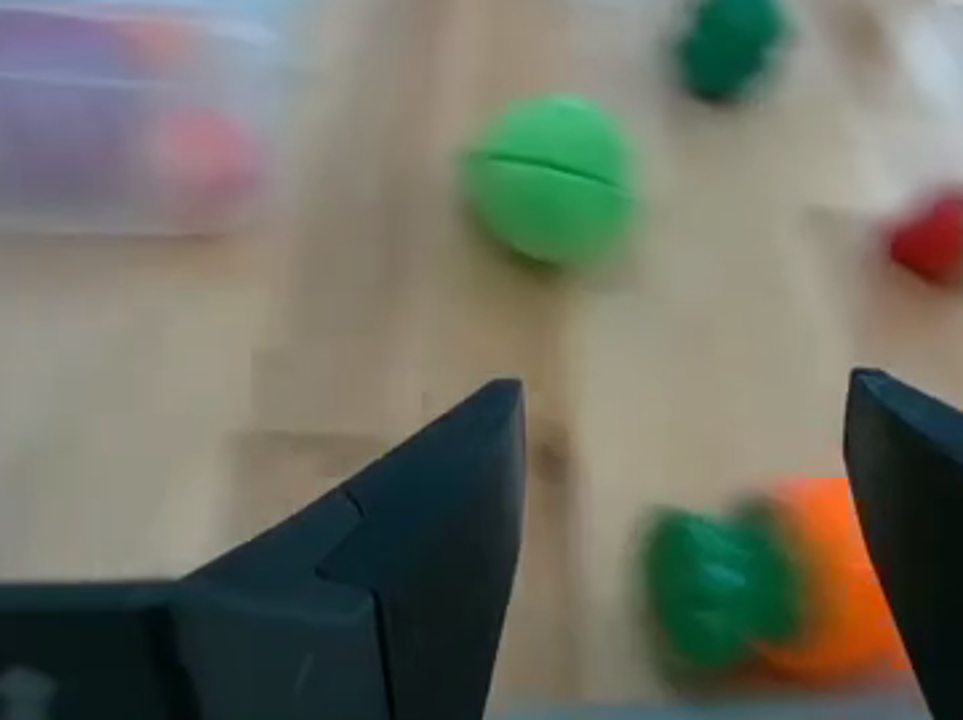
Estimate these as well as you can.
Would it be false to say the strawberry at [945, 236] is to the right of the dark green toy pepper at [737, 25] from the camera's view? no
To get the strawberry at [945, 236] sliding toward the dark green toy pepper at [737, 25], which side of it do I hit, right or left, camera view? right
